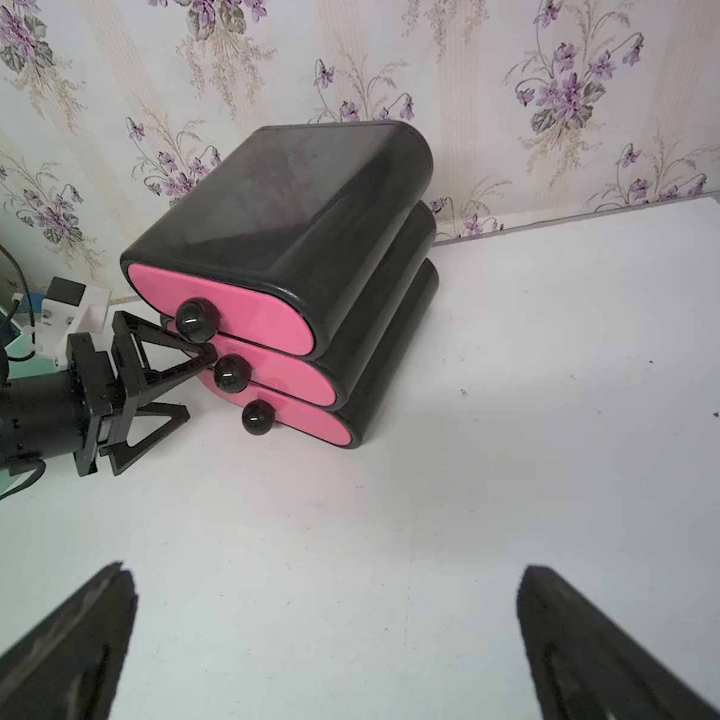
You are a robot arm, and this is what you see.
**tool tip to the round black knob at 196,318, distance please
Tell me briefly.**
Distance is 21.6 cm.

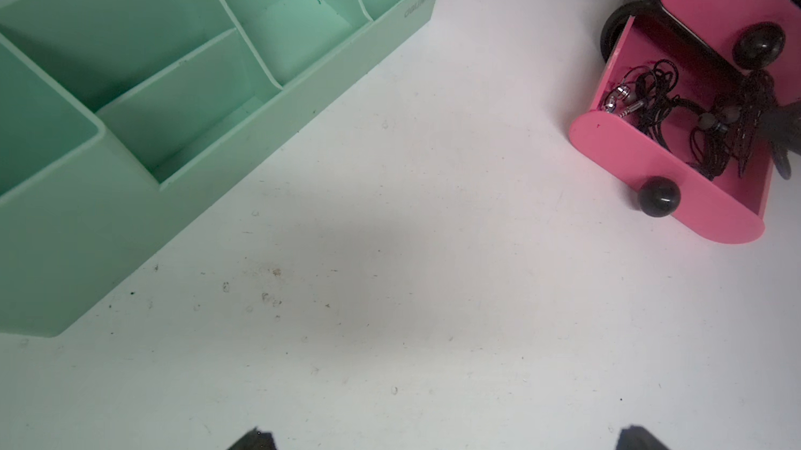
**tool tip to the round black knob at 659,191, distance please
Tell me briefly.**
Distance is 27.1 cm.

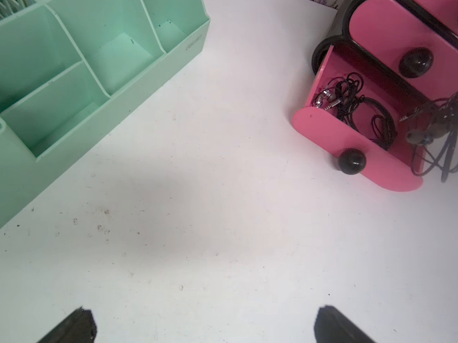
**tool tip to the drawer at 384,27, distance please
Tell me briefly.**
Distance is 34.8 cm.

